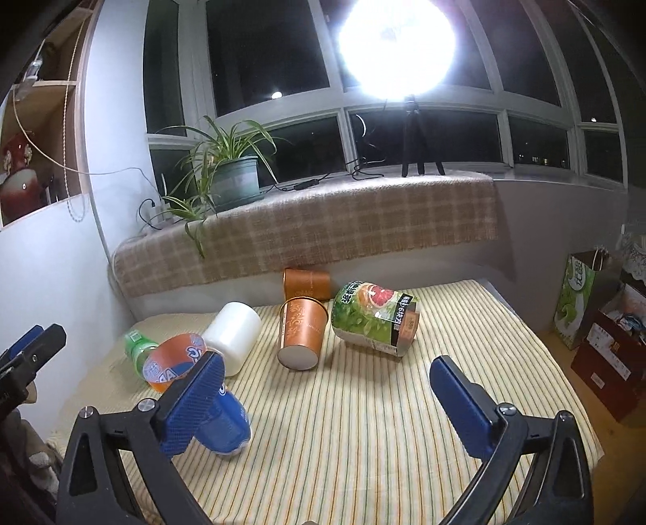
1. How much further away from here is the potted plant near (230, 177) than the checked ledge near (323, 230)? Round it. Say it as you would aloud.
Eight centimetres.
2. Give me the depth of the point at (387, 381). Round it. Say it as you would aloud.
Twenty-nine centimetres.
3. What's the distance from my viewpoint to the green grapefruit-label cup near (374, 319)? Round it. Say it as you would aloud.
Thirty-one centimetres.
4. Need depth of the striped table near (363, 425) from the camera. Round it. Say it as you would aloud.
Twenty-four centimetres.
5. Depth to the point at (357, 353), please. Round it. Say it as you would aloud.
Thirty-five centimetres.
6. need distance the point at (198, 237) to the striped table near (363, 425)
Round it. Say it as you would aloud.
Forty-six centimetres.
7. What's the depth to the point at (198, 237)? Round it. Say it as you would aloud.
Forty-seven centimetres.
